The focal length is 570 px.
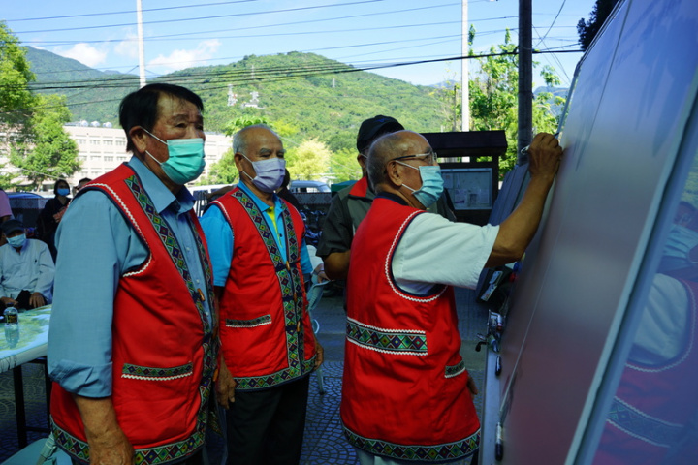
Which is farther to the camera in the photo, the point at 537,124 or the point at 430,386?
the point at 537,124

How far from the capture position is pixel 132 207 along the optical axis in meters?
1.69

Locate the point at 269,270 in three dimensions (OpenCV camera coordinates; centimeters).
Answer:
(-37, 18, 265)

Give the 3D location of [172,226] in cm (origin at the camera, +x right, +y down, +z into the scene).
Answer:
(-57, -2, 184)

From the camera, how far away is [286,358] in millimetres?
2627

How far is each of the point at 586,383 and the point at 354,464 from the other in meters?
3.06

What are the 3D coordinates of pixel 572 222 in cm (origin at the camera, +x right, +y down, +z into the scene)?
(43, -2, 108)

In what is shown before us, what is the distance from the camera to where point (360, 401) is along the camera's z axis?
1.83 meters

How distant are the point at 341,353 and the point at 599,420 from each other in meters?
5.34

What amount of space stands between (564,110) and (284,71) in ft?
80.3

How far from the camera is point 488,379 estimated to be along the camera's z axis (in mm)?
2076

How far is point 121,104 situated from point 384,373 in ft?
4.07

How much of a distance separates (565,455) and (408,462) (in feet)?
3.93

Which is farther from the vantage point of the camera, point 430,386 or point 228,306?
point 228,306

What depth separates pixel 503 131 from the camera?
377 inches

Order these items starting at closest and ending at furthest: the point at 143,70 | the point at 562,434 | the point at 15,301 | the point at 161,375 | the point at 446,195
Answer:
the point at 562,434, the point at 161,375, the point at 446,195, the point at 15,301, the point at 143,70

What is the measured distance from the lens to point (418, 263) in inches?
64.9

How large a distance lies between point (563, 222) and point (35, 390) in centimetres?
515

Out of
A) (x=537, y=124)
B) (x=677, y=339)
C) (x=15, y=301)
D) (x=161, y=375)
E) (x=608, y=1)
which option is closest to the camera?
(x=677, y=339)

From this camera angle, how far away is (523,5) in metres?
10.3

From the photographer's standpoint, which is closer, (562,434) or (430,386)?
(562,434)

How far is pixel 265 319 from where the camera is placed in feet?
8.50

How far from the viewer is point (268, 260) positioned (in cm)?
265
